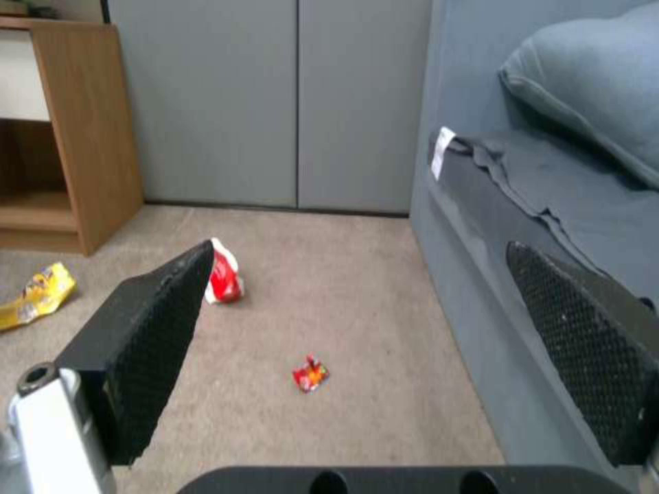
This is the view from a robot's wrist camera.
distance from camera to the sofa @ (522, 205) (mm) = 469
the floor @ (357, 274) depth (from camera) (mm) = 947
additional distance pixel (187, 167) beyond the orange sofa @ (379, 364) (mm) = not visible
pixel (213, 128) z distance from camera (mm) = 1187
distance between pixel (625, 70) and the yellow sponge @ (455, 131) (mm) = not in view
